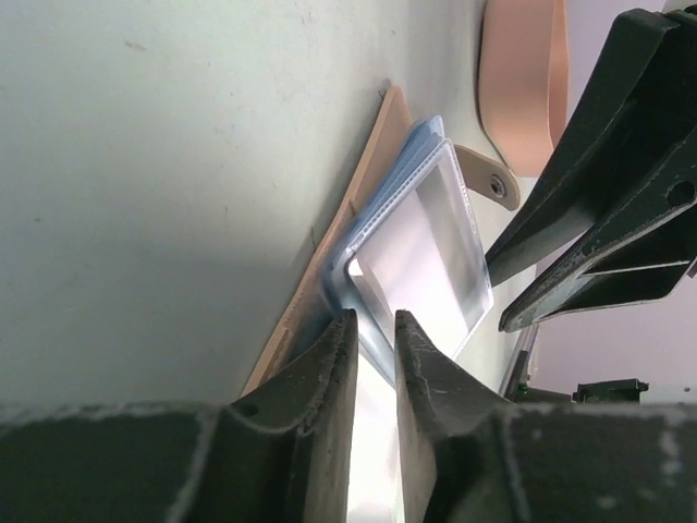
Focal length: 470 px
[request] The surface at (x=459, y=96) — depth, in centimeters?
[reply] 25.2 cm
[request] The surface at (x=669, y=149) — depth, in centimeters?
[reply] 16.7 cm
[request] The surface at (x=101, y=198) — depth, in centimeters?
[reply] 7.8 cm
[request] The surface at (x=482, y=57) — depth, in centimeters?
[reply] 27.7 cm
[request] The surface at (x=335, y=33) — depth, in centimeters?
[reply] 13.6 cm
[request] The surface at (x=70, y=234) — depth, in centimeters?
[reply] 7.4 cm
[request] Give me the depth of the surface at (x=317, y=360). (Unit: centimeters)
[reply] 10.1 cm
